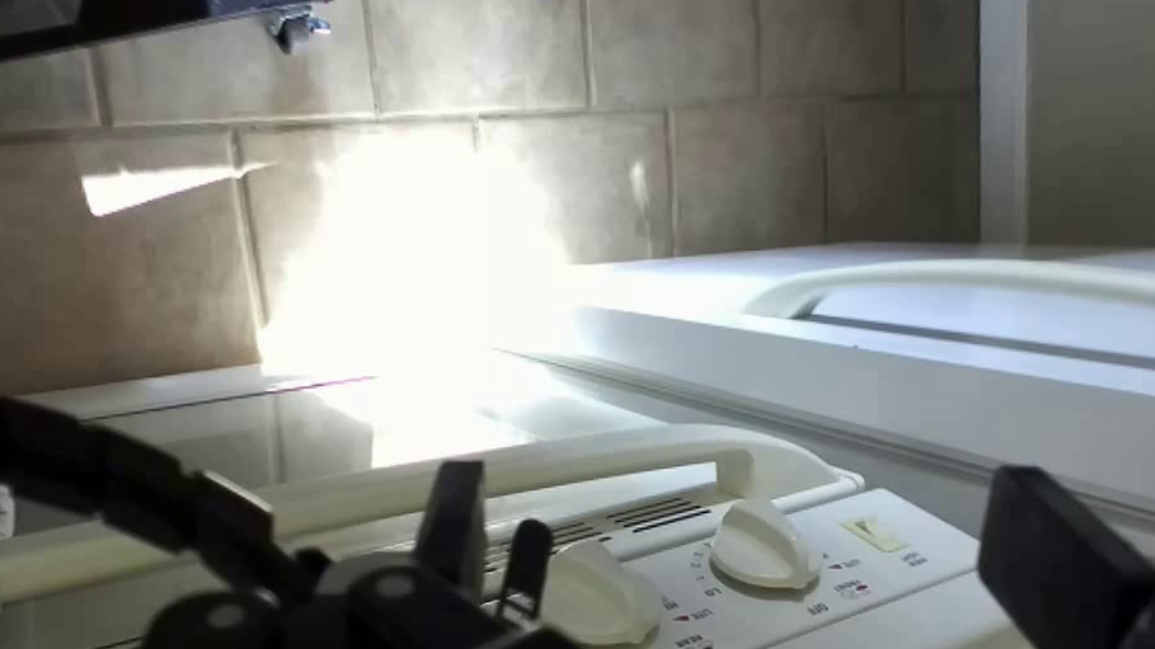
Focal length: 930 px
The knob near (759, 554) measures 5 cm across.
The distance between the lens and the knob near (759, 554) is 42 cm.
